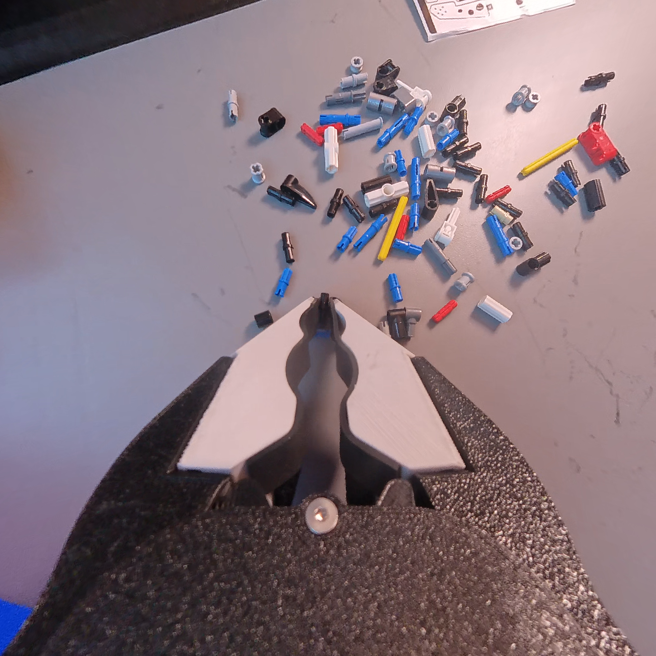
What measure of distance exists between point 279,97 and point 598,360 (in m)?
0.235

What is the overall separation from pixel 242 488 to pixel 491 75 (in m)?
0.257

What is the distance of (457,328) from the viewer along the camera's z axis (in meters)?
0.155

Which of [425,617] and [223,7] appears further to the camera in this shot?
[223,7]

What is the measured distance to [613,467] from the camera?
0.144m

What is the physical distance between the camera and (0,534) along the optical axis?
0.430 ft

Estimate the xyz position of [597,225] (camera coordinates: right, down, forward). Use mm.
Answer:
(157, -59, 167)

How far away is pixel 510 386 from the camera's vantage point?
15.0 cm

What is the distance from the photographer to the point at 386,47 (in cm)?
18.4

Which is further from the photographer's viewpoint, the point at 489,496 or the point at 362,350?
the point at 362,350

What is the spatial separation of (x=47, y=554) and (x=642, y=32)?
0.450m

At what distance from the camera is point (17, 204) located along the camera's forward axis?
0.159m

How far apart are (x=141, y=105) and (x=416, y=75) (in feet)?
0.544

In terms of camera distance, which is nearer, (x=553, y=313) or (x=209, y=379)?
(x=209, y=379)

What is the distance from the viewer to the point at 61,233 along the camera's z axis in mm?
157

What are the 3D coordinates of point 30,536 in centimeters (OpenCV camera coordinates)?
(-13.6, 9.6, 13.1)

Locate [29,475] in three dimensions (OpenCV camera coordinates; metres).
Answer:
(-0.141, 0.070, 0.136)

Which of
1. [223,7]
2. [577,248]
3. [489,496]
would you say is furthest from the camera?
[223,7]

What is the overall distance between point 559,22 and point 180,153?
0.840 ft

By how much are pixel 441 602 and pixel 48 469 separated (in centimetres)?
17.9

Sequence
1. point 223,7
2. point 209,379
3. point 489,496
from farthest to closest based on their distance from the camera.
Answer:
point 223,7, point 209,379, point 489,496

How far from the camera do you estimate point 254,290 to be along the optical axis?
156 millimetres

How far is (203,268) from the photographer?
0.157m
